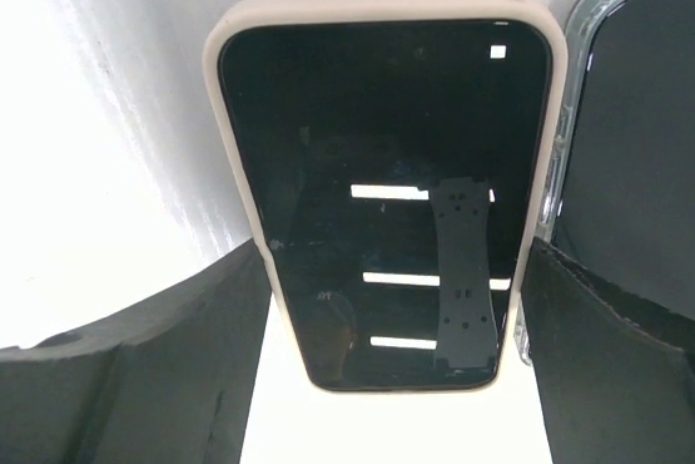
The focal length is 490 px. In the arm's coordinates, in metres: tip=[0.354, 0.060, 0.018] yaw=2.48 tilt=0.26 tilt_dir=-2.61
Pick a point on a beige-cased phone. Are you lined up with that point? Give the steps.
Beige-cased phone: at (382, 169)
Where the gripper would land: (397, 246)
Error right in the image: about -0.004 m
Error up in the image: about 0.038 m
Image right, in the arm's axes = (cos(yaw), sin(yaw)) = (cos(2.48), sin(2.48)) = (-0.789, 0.614)
Image up, in the arm's axes = (-sin(yaw), cos(yaw)) = (-0.614, -0.789)
Move = error right * image right + error up * image up = -0.004 * (-0.789, 0.614) + 0.038 * (-0.614, -0.789) = (-0.020, -0.032) m
New position = tip + move = (0.354, 0.060) + (-0.020, -0.032) = (0.334, 0.028) m
Length of the move = sqrt((-0.020)^2 + (-0.032)^2) = 0.038 m
Lined up (within 0.02 m)? 0.038 >= 0.02, so no
